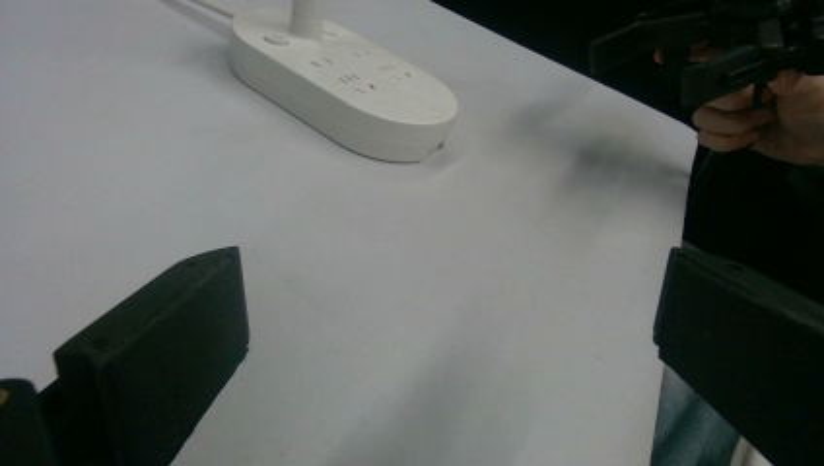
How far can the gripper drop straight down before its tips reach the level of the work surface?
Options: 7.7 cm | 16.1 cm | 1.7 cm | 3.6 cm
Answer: 7.7 cm
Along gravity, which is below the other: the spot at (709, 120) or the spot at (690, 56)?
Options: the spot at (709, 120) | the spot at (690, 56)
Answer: the spot at (709, 120)
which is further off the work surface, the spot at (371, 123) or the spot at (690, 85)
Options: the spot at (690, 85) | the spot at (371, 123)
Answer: the spot at (690, 85)
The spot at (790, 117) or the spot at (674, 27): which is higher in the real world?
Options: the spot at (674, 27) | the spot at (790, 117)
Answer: the spot at (674, 27)
